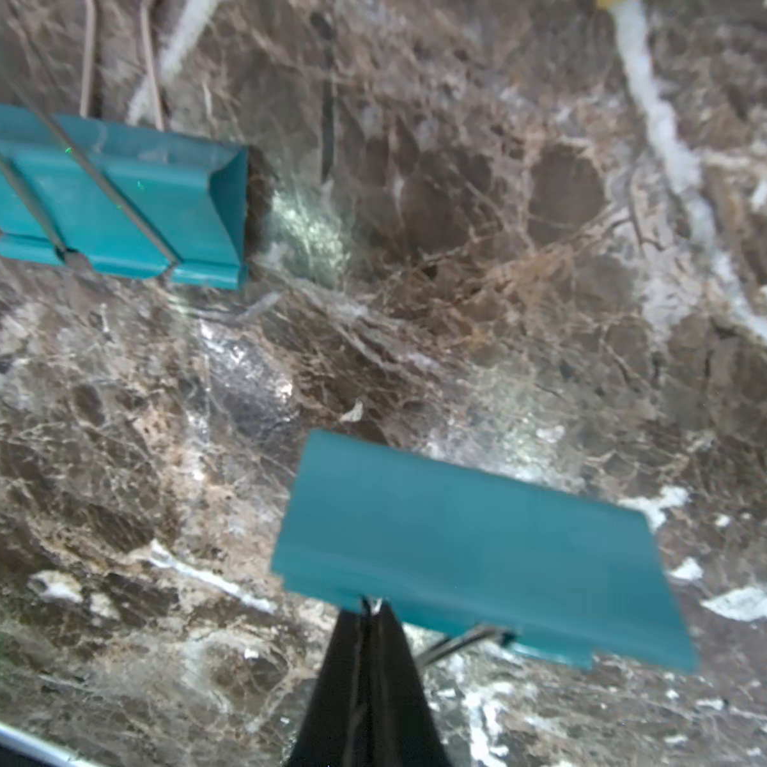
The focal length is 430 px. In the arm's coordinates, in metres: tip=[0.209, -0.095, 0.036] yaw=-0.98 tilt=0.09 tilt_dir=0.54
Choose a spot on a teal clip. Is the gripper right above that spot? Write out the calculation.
Teal clip: pixel (179, 177)
Spot straight below the gripper: (368, 537)
Gap right in the picture ≈ -0.029 m
Gap up in the picture ≈ 0.086 m
Picture right, in the arm's axes = (cos(yaw), sin(yaw)) = (cos(-0.98), sin(-0.98)) = (0.557, -0.830)
Picture up, in the arm's axes = (-sin(yaw), cos(yaw)) = (0.830, 0.557)
Move = gap right · picture right + gap up · picture up = -0.029 · (0.557, -0.830) + 0.086 · (0.830, 0.557) = (0.055, 0.072) m
Goal = tip + move = (0.209, -0.095) + (0.055, 0.072) = (0.264, -0.023) m
Distance to move = √(0.055² + 0.072²) = 0.091 m
Lined up (within 0.02 m)? 0.091 ≥ 0.02, so no
